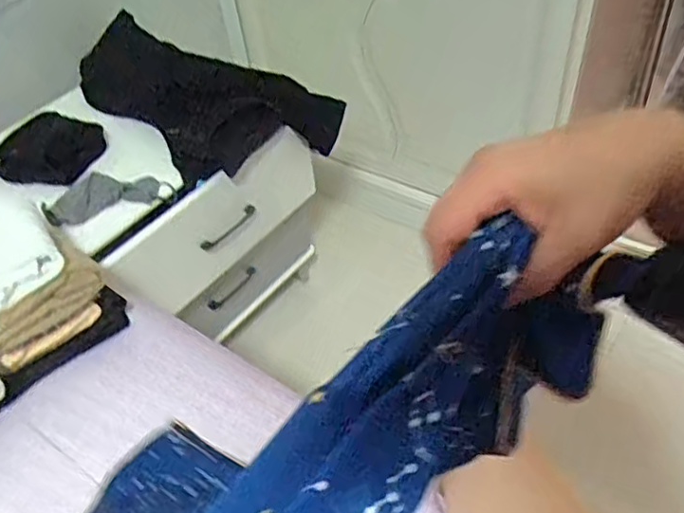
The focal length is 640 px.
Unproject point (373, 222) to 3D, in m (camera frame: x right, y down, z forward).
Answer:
(0.080, -0.087, 1.668)

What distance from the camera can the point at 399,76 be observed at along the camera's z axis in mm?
1604

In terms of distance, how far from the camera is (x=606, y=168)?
29.4 centimetres

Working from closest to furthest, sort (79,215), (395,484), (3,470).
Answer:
(395,484), (3,470), (79,215)

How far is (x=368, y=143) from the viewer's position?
4.974 feet

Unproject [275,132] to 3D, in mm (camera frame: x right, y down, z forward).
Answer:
(-120, -222, 1167)

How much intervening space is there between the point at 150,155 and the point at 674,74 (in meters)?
1.179

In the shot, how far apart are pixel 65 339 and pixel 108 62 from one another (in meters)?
0.636

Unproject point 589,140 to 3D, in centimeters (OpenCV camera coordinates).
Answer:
(11.0, -5.1, 29.1)

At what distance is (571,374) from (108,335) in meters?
0.669

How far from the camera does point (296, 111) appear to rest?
3.738 ft

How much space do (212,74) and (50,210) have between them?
0.396 meters

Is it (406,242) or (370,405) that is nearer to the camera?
(370,405)

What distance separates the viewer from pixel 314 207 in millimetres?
1720

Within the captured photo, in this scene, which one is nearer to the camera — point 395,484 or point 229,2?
point 395,484

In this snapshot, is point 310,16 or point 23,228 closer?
point 23,228

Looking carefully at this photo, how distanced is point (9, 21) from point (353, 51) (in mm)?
686

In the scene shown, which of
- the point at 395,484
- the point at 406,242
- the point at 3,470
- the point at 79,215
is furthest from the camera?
the point at 406,242

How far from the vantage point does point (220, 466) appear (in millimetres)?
664

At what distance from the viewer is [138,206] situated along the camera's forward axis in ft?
3.249

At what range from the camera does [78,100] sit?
119.4 centimetres

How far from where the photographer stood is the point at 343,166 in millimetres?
1573

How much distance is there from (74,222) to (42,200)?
0.073 m
